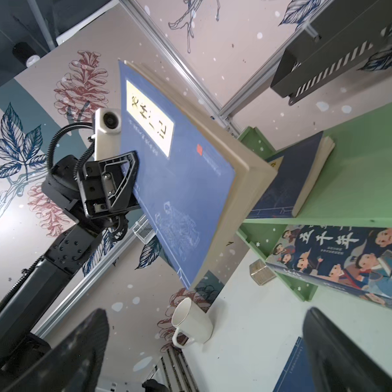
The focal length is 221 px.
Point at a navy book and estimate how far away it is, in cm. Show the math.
Location: (294, 177)
Edges: (266, 218), (309, 136)
Apparent span = √((309 − 266)² + (218 − 136)²) = 93 px
True span ≈ 13.5 cm
Distance = focal length × true span / apparent span = 221 × 13.5 / 93 = 32.1 cm
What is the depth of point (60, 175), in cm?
34.0
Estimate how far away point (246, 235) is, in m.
0.46
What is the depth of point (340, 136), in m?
0.33
